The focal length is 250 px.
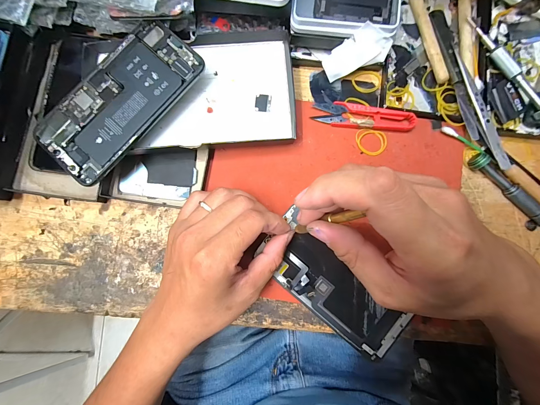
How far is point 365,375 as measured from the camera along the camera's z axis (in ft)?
1.259

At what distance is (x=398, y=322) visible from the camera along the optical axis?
9.36 inches

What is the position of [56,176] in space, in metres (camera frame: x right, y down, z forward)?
(-0.215, -0.026, 0.253)

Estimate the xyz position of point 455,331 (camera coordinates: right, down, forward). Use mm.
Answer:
(178, 124, 242)

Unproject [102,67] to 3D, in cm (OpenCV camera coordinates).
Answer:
(-15.4, -12.4, 23.1)

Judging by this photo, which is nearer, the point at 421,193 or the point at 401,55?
the point at 421,193

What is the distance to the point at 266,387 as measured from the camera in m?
0.338

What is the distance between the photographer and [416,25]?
0.271m

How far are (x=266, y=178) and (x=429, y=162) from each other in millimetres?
168

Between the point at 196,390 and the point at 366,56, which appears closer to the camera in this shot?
the point at 366,56

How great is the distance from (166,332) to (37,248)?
174 millimetres

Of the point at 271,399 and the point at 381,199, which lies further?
the point at 271,399

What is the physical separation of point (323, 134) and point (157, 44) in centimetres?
17.8

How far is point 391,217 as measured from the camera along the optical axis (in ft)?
0.355

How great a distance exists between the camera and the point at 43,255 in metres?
0.253

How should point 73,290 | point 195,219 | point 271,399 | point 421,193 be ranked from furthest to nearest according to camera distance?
point 271,399 → point 73,290 → point 195,219 → point 421,193

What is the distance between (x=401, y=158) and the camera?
0.257m

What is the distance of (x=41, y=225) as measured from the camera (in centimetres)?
25.6

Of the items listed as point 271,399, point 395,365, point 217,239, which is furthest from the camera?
point 395,365

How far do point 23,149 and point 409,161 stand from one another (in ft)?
1.295

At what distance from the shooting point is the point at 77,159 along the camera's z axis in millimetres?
227

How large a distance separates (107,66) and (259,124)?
14.8 cm

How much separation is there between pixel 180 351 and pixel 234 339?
0.175 m
